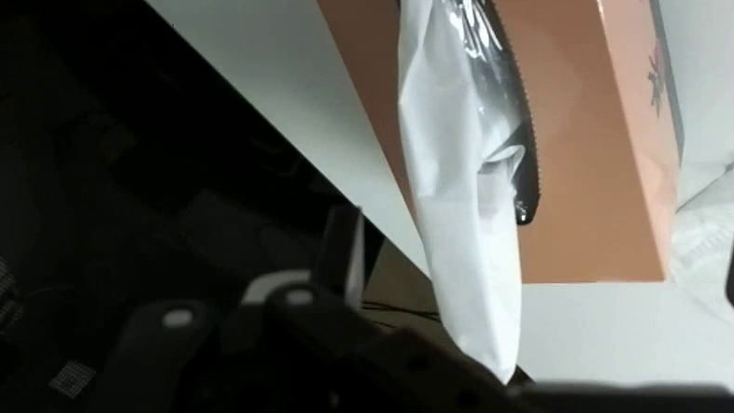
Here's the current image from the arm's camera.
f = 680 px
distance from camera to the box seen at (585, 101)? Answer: 26.2 centimetres
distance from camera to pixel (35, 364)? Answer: 60.8 centimetres
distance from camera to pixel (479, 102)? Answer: 26.1 centimetres
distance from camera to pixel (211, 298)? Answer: 69.0 centimetres
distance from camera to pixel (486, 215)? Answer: 24.4 centimetres
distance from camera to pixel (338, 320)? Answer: 11.0 centimetres
